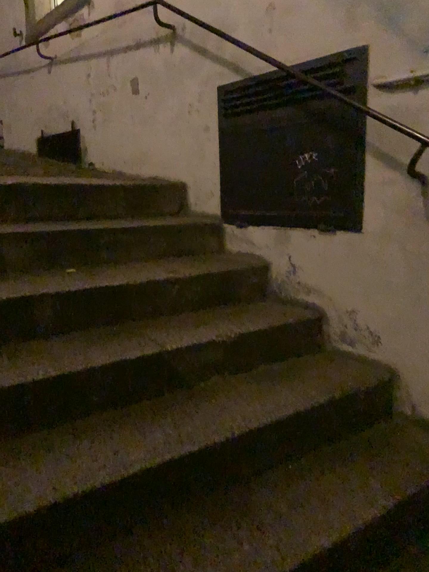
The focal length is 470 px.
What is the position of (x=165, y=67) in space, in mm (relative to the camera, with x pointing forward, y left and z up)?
(2465, 251, 1105)

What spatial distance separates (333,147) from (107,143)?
176 centimetres

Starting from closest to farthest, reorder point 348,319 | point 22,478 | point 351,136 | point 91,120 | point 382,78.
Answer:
1. point 22,478
2. point 382,78
3. point 351,136
4. point 348,319
5. point 91,120

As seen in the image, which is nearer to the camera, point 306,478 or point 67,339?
point 306,478

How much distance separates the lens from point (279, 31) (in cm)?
185

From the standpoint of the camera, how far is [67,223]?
77.7 inches

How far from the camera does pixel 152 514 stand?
1199mm

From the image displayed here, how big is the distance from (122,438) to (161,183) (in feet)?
4.71

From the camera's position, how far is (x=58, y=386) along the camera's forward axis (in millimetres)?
1336

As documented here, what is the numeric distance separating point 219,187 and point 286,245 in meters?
0.48

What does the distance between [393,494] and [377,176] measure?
992 millimetres

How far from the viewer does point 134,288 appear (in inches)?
69.6

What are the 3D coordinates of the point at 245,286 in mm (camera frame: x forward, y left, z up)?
(2072, -141, -28)

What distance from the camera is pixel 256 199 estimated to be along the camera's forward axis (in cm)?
206

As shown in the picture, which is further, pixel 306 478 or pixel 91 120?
pixel 91 120

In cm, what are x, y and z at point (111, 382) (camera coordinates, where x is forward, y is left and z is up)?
(143, 31, -31)

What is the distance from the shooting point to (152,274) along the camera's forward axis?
6.03 feet

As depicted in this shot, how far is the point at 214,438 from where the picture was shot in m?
1.30

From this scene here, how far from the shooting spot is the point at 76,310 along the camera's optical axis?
1.64m

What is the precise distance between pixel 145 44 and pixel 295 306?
5.47 feet

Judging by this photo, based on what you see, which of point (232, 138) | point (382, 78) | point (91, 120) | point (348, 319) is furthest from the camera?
point (91, 120)

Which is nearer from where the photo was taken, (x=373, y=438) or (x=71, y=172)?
(x=373, y=438)

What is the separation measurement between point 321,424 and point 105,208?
1.36 metres
